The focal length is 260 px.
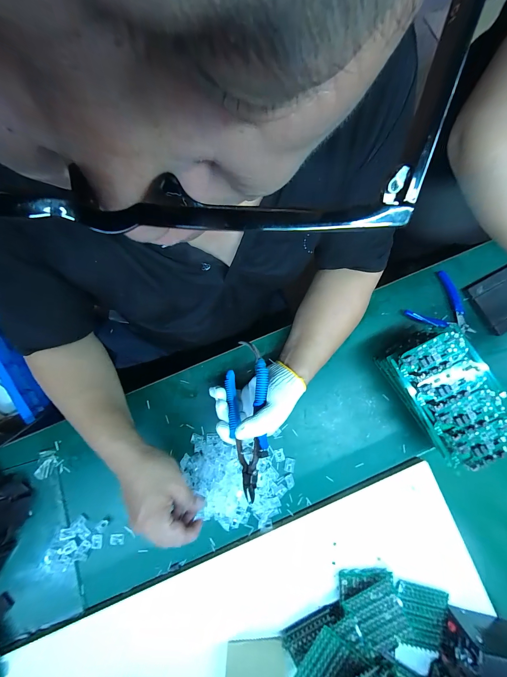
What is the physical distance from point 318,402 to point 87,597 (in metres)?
0.491

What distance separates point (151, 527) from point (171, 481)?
0.053 metres

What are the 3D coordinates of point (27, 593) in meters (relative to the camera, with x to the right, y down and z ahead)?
(-0.362, 0.407, 0.411)

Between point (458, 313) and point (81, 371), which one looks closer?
point (81, 371)

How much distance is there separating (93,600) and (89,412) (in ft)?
1.081

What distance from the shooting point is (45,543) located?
415 mm

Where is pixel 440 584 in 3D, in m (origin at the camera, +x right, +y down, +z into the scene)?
(0.299, 0.391, 0.410)

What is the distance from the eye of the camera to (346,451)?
44.8 centimetres

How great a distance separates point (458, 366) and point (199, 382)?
1.338 feet

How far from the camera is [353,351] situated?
18.44 inches

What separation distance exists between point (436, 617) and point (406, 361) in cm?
41.2

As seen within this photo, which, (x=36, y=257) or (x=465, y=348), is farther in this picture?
(x=465, y=348)

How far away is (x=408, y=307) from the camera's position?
0.473 meters

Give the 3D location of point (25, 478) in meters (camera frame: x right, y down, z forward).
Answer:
(-0.378, 0.232, 0.426)

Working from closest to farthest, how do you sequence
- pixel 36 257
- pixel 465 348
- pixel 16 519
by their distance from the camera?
1. pixel 36 257
2. pixel 465 348
3. pixel 16 519

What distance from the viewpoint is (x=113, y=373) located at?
0.418 m

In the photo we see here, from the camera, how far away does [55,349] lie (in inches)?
14.91

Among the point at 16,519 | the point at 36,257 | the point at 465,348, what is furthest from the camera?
the point at 16,519

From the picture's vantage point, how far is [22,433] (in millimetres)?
447

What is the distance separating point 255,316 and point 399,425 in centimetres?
33.3

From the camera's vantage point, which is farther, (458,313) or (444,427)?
(458,313)

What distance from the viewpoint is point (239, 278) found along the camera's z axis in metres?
0.345

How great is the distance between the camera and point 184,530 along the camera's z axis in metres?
0.334
